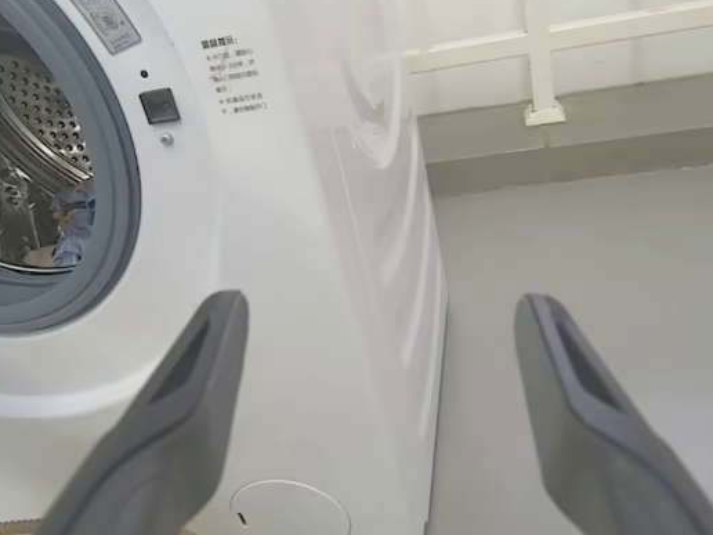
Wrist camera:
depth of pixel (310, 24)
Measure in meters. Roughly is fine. 0.44 m
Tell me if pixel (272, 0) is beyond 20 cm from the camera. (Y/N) Y
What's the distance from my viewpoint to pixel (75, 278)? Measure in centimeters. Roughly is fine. 52 cm
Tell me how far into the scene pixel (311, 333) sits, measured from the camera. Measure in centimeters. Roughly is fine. 49 cm
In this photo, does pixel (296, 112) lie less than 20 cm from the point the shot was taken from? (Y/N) N
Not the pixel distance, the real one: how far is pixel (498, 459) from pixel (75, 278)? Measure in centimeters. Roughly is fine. 46 cm
